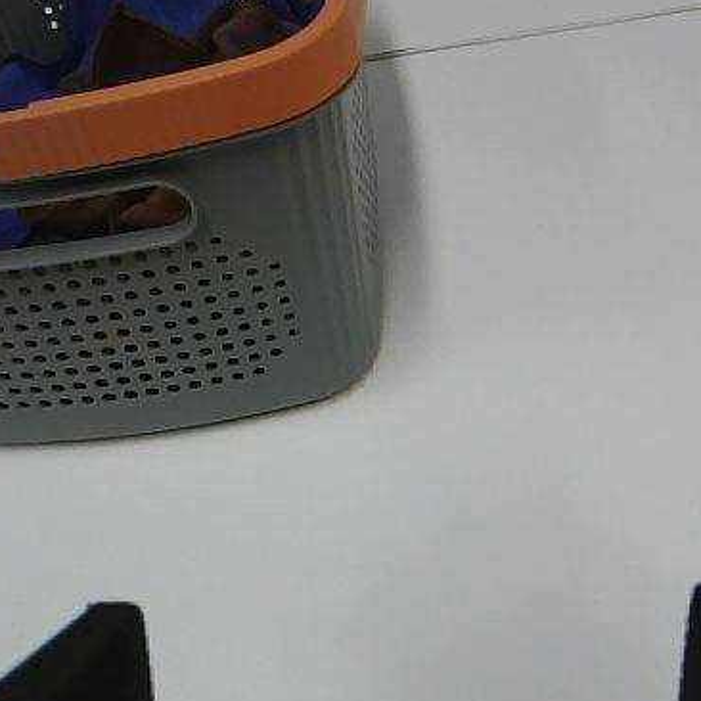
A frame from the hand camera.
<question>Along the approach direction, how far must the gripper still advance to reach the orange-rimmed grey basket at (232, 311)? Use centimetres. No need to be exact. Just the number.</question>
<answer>31</answer>
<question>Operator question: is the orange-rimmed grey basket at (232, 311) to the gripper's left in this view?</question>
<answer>yes</answer>
